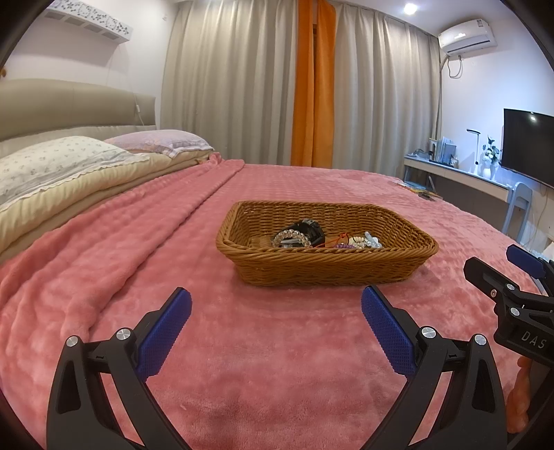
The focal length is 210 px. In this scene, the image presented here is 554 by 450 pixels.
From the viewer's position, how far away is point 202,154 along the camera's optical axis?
1167mm

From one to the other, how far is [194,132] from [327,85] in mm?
1408

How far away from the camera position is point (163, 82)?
1.618 meters

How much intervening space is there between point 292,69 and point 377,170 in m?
1.342

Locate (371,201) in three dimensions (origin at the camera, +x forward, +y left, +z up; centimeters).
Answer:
(64.7, -31.1, 9.2)

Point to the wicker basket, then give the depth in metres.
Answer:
(325, 258), 0.204 metres

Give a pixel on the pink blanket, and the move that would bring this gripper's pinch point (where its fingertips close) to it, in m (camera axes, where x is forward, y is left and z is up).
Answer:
(277, 346), offset (0.036, -0.001, -0.068)

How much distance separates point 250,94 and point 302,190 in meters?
1.561

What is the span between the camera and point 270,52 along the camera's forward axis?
156.7cm

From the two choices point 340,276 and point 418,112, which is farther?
point 418,112

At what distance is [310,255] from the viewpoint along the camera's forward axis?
20.3 cm

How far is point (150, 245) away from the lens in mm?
289

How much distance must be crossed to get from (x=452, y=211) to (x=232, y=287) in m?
0.894

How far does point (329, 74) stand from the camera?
1.678 m

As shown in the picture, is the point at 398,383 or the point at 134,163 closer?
the point at 398,383

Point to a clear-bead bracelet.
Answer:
(290,235)

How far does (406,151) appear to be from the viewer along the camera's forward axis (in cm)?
190.5

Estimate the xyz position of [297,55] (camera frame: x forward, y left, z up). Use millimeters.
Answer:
(1573, -202, 1707)

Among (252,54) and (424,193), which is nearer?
(424,193)

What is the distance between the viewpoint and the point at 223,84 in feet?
5.442
